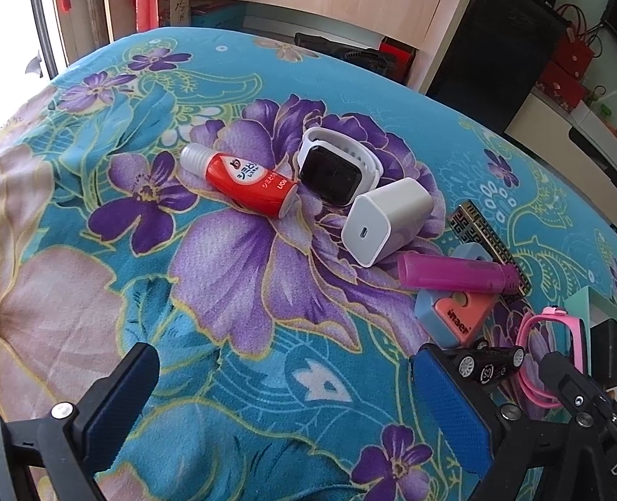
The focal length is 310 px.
**Locate the teal floral cloth with one point.**
<79, 253>

**Point to the black cabinet, then give the depth in cm.**
<494, 53>, 78.8 cm

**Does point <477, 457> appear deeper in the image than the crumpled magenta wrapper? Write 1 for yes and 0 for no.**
I don't see a crumpled magenta wrapper.

